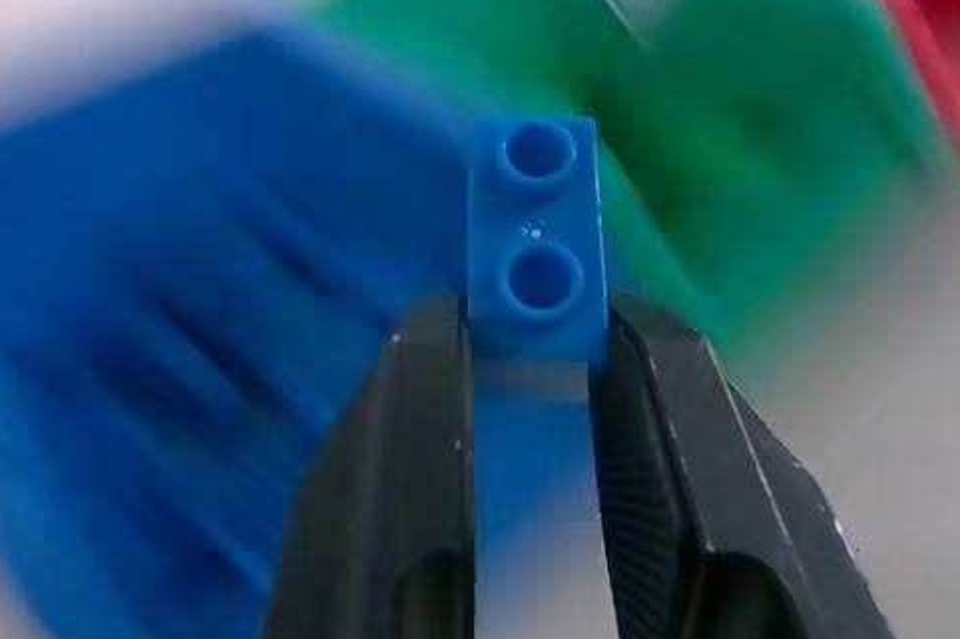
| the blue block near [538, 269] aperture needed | 1.5 centimeters. |
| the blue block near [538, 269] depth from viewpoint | 8.9 centimeters. |
